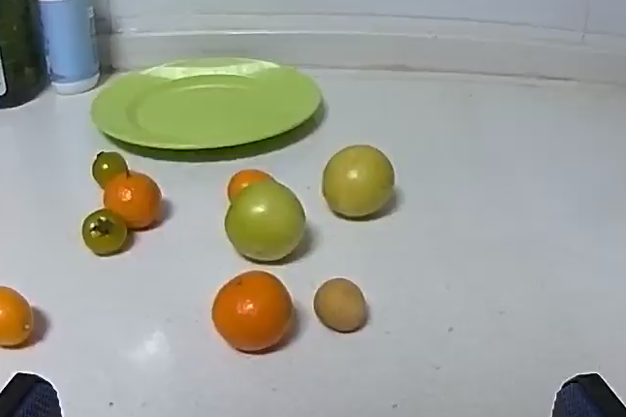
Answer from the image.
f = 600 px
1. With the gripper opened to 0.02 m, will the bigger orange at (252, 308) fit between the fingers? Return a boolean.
false
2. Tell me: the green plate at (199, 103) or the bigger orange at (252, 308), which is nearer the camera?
the bigger orange
